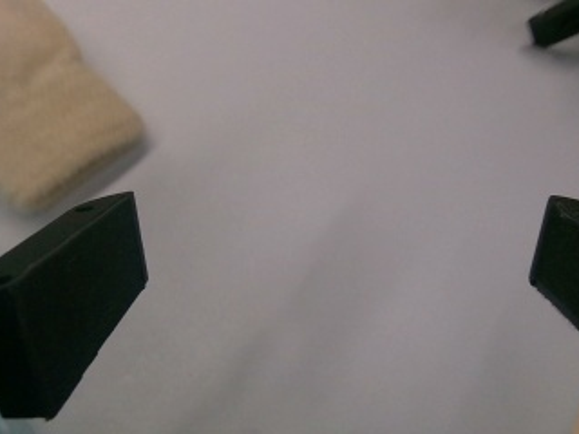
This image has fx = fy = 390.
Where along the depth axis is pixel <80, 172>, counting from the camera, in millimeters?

~193 mm

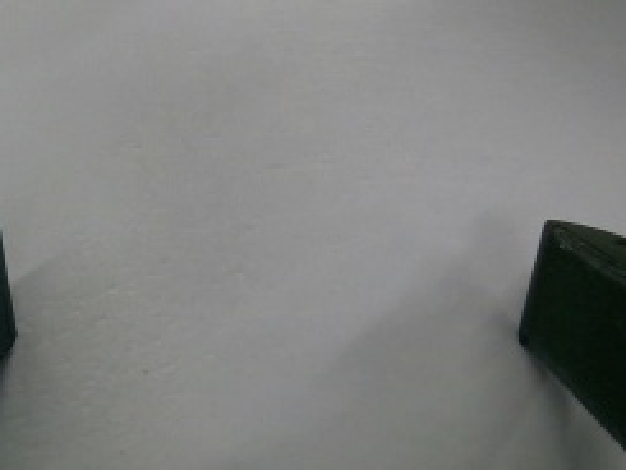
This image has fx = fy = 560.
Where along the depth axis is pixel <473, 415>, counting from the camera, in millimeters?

~98 mm

